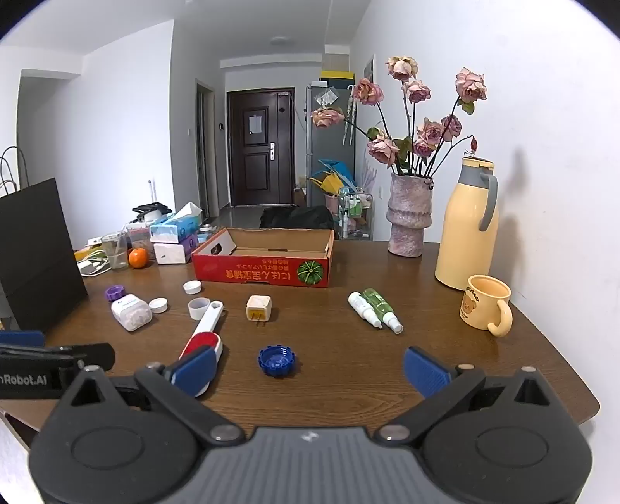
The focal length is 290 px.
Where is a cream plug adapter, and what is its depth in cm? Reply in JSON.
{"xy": [259, 308], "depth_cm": 52.5}
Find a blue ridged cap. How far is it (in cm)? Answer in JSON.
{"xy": [276, 359], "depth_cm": 43.5}
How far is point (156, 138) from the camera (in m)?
2.50
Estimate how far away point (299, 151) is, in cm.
474.3
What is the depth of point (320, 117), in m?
0.60
